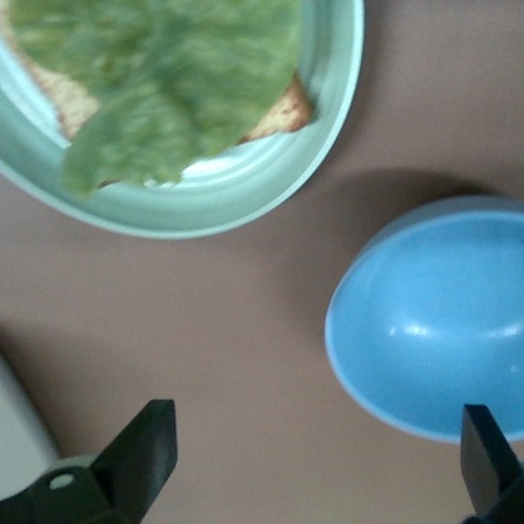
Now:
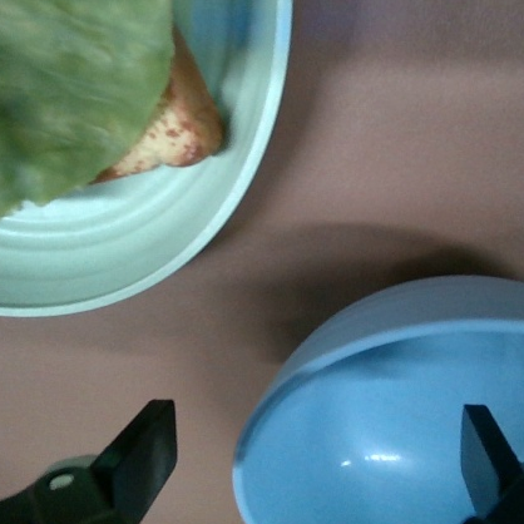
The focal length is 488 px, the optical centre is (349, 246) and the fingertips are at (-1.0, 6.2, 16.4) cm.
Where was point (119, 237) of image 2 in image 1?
[239, 183]
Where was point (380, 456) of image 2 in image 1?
[414, 329]
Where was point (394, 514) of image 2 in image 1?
[425, 370]
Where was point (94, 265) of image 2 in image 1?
[221, 203]
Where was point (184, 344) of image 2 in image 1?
[279, 256]
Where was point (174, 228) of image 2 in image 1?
[279, 175]
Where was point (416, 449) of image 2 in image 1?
[438, 322]
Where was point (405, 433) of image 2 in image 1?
[431, 312]
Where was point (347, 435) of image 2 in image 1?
[393, 313]
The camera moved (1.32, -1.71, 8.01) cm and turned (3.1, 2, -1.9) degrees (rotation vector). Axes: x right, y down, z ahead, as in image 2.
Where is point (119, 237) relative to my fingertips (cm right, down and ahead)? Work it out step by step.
In image 1: (239, 183)
Lens distortion: small
Corrected for the turn = (239, 183) rotated by (-3.1, -2, 1.9) degrees = (223, 205)
Disparity in x = 223 - 119 = 104 px
Pixels from centre = 223 - 349 = -126 px
Depth = (focal length * move right - pixels from centre * move ahead) / disparity = (488 * 1.32 - (-126) * 8.01) / 104 = (644.16 - (-1009.26)) / 104 = 1653.42 / 104 = 15.9 cm
Right of the camera = (x - centre x) * depth / focal length = (119 - 349) * 15.9 / 488 = -7.5 cm
Down from the camera = (y - centre y) * depth / focal length = (237 - 246) * 15.9 / 488 = -0.3 cm
From the fingertips = (right, down, depth) - fingertips = (-7.5, -0.3, 15.9) - (-1.0, 6.2, 16.4) = (-6.5, -6.5, -0.5) cm
Between the fingers? no
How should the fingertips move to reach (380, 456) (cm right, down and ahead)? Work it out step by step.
In image 1: (414, 329)
Lens distortion: small
Corrected for the turn = (414, 329) rotated by (-3.1, -2, 1.9) degrees = (394, 358)
Disparity in y = 358 - 456 = -98 px
Pixels from centre = 358 - 246 = 112 px
Depth = (focal length * move down - pixels from centre * move ahead) / disparity = (488 * (-1.71) - 112 * 8.01) / (-98) = (-834.48 - 897.12) / (-98) = -1731.6 / (-98) = 17.7 cm
Right of the camera = (x - centre x) * depth / focal length = (380 - 349) * 17.7 / 488 = 1.1 cm
Down from the camera = (y - centre y) * depth / focal length = (456 - 246) * 17.7 / 488 = 7.6 cm
From the fingertips = (right, down, depth) - fingertips = (1.1, 7.6, 17.7) - (-1.0, 6.2, 16.4) = (2.1, 1.4, 1.3) cm
Between the fingers? maybe
